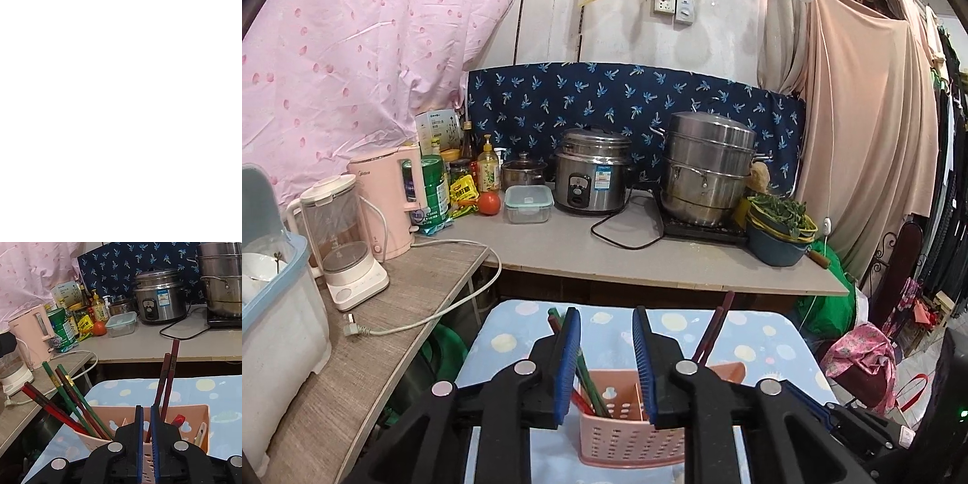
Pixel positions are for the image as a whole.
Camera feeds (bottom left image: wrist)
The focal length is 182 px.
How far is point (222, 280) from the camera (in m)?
0.58
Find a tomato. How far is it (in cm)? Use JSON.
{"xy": [99, 327], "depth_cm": 89.9}
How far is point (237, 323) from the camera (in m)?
0.64
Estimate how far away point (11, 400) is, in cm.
44.6
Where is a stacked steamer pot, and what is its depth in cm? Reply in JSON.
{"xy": [232, 281], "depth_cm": 56.2}
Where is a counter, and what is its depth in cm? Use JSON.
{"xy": [232, 348], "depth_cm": 54.7}
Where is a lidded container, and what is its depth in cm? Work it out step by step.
Pixel: (121, 323)
Edges: (106, 328), (136, 321)
Size in pixels = sqrt((136 - 106)**2 + (328 - 321)**2) = 31 px
True size ~ 14.2 cm
Depth = focal length * true size / size in pixels = 182 * 14.2 / 31 = 83.4 cm
